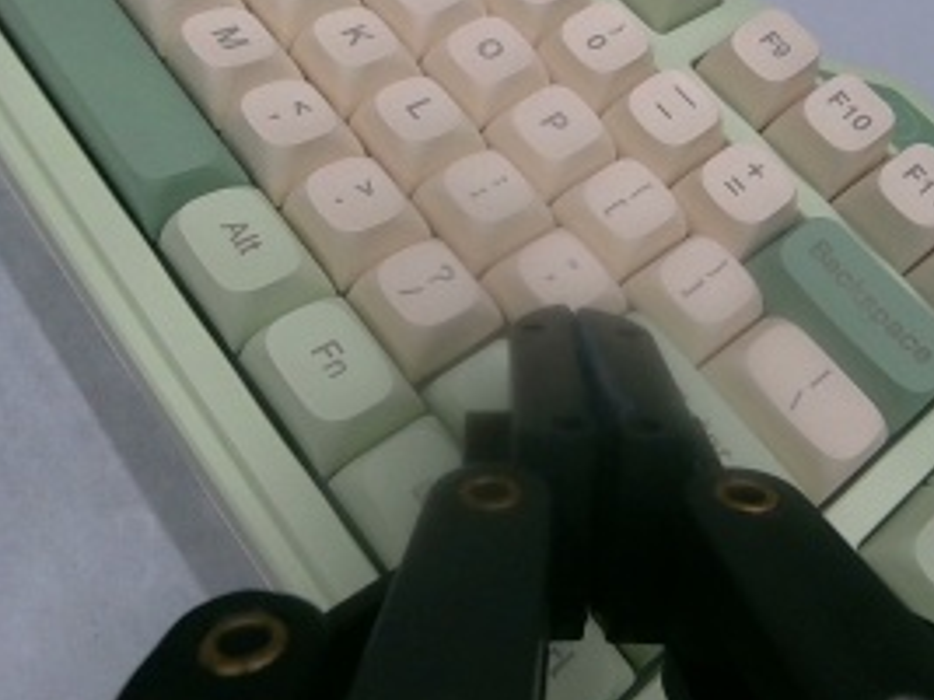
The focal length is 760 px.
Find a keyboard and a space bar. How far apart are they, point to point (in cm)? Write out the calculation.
Keyboard: pixel (355, 141), depth ≈ 12.5 cm
Space bar: pixel (152, 145), depth ≈ 11.6 cm
Difference in the image plane ≈ 2.9 cm
Depth difference = 12.5 − 11.6 = 0.9 cm
Straight-line distance = √(difference in the image plane² + depth difference²) = √(2.9² + 0.9²) = 3.0 cm
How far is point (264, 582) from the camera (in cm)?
11.7
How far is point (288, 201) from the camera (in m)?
0.12
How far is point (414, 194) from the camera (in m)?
0.12
